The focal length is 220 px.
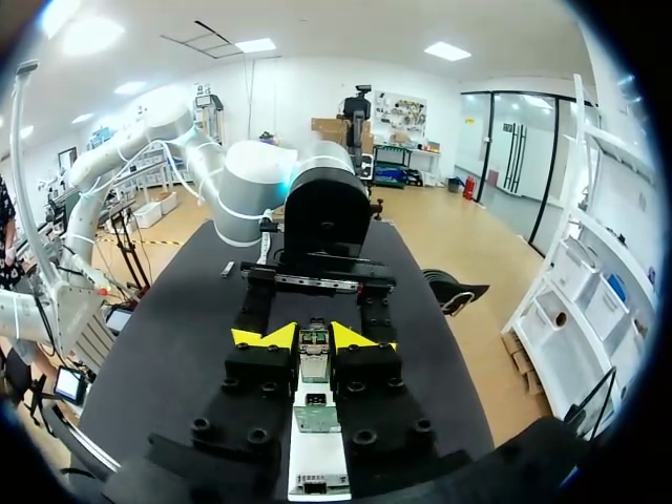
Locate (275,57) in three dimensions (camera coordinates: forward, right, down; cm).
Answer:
(294.8, -87.1, -349.5)

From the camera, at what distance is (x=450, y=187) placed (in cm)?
389.7

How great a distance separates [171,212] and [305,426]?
136.35 inches

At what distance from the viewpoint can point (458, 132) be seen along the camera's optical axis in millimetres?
3699

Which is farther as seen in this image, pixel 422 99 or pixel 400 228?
pixel 422 99

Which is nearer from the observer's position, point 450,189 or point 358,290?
point 358,290

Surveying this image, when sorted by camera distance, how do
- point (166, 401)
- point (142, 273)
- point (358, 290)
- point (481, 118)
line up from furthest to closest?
point (481, 118) > point (142, 273) > point (166, 401) > point (358, 290)

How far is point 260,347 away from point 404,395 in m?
0.062

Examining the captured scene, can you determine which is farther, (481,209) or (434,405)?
(481,209)

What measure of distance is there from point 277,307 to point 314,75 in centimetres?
426.5

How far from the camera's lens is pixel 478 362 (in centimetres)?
95.8

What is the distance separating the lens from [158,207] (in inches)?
98.44

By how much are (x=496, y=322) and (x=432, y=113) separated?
13.487 feet

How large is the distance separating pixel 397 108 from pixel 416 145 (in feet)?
2.744

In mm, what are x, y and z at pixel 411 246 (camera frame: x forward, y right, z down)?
(2086, 879, 12)

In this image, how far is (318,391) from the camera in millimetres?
146

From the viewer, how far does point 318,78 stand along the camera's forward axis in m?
3.228

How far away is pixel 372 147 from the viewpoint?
10.837 ft

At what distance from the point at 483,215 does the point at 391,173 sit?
5.987ft

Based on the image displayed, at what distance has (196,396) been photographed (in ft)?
0.780

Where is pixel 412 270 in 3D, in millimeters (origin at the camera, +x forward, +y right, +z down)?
(529, 227, 64)

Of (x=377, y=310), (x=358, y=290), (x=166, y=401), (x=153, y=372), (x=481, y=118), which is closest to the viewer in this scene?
(x=377, y=310)

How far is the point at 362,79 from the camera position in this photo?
3238 millimetres
